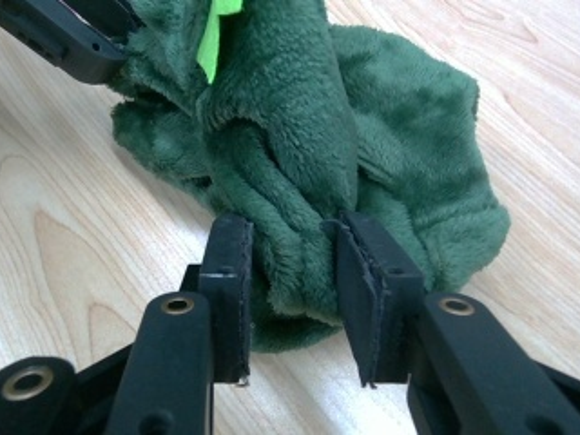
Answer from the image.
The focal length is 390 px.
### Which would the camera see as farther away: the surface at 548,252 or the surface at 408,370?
The surface at 548,252.

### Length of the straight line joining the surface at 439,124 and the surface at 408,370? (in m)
0.09 metres.

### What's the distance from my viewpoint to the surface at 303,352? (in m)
0.15 metres.

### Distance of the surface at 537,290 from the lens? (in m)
0.17 metres.

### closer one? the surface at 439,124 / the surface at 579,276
The surface at 439,124.

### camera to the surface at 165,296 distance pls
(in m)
0.07 metres.

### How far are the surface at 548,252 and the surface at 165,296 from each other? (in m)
0.17 metres.

